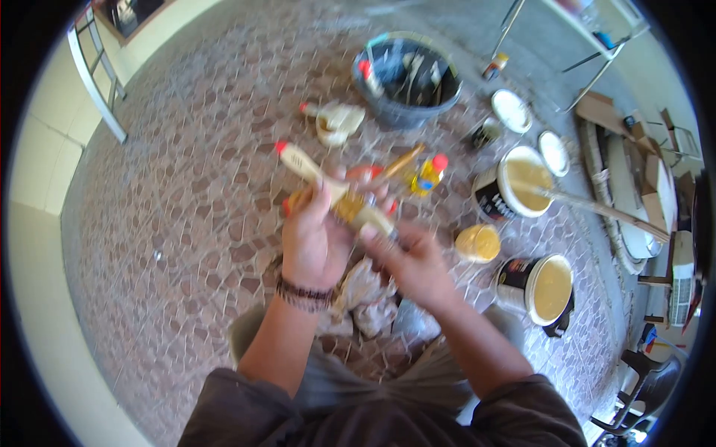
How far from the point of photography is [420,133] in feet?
2.163

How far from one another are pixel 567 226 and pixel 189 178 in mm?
1427

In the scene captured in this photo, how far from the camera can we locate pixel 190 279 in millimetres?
599

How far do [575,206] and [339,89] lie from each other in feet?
3.346

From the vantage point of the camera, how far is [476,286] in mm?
603

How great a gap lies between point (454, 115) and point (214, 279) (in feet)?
3.107

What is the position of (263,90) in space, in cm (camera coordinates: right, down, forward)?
(-35.5, -50.2, 68.1)

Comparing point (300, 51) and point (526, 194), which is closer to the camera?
point (526, 194)

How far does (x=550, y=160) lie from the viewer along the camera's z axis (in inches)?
23.90

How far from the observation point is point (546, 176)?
473 mm

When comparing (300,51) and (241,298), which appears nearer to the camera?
(241,298)

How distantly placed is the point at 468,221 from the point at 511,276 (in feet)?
0.677

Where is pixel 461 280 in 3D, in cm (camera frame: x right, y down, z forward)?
(29.3, 15.6, 60.8)

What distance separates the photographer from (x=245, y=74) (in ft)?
2.316

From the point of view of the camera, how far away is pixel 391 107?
0.475m

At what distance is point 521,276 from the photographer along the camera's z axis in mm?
480

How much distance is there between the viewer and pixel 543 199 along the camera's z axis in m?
0.542

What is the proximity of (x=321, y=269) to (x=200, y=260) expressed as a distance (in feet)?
2.034

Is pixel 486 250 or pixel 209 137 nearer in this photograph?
pixel 486 250

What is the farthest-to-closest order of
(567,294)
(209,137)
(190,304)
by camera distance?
(209,137) > (190,304) > (567,294)

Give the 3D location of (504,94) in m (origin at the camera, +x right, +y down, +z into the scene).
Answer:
(0.552, -0.503, 0.637)

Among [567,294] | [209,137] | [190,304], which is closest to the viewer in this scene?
[567,294]

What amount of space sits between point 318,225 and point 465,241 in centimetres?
43.4
